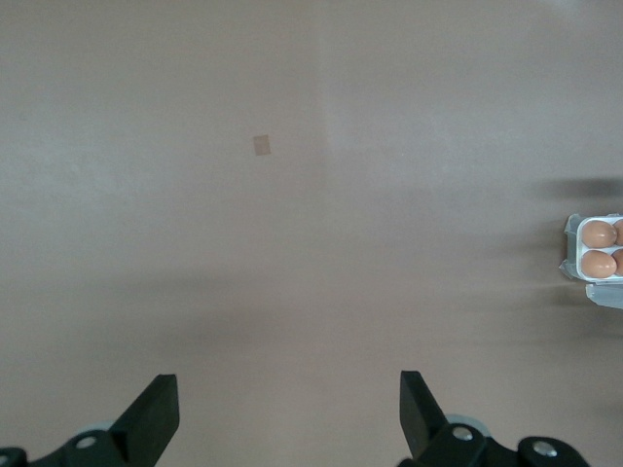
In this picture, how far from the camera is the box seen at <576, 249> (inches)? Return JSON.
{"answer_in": 22.6}
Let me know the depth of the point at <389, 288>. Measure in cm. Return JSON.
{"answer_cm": 60.3}
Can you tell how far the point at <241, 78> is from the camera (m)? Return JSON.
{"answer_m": 0.571}
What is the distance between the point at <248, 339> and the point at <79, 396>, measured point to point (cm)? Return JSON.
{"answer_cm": 30.0}
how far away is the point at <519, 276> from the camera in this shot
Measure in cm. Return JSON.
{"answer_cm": 60.1}
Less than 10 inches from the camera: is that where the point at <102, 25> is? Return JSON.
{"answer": false}
